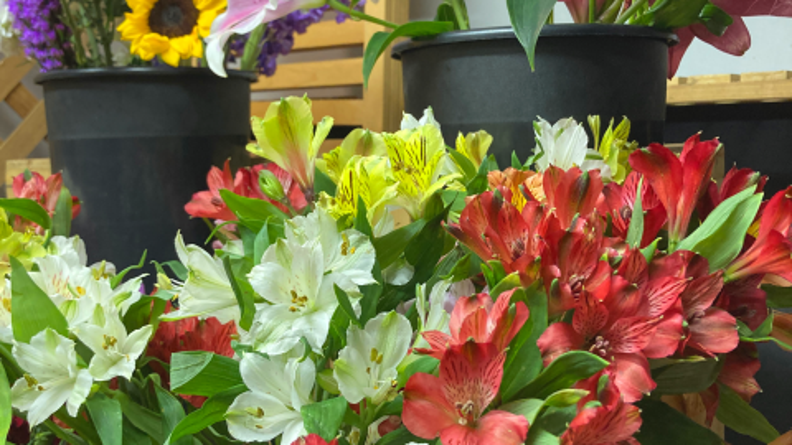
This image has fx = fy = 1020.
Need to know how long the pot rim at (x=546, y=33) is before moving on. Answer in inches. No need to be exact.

I'd say 9 inches.

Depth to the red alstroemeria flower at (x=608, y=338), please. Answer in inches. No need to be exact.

Somewhere near 22 inches.

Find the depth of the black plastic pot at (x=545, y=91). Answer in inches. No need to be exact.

35 inches, roughly.

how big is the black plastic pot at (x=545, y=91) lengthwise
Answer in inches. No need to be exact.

It's 9 inches long.

